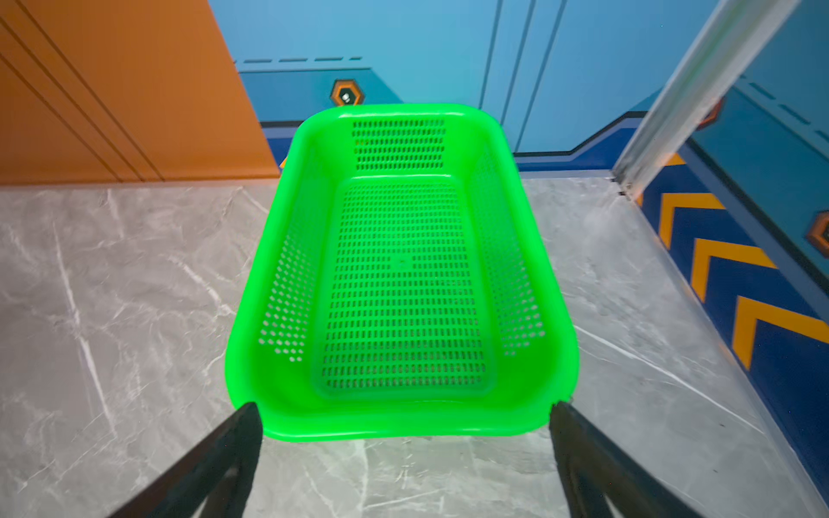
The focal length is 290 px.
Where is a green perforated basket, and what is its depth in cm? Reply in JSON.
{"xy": [404, 328], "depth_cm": 32.6}
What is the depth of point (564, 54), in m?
0.367
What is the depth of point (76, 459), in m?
0.264
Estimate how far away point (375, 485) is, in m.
0.252
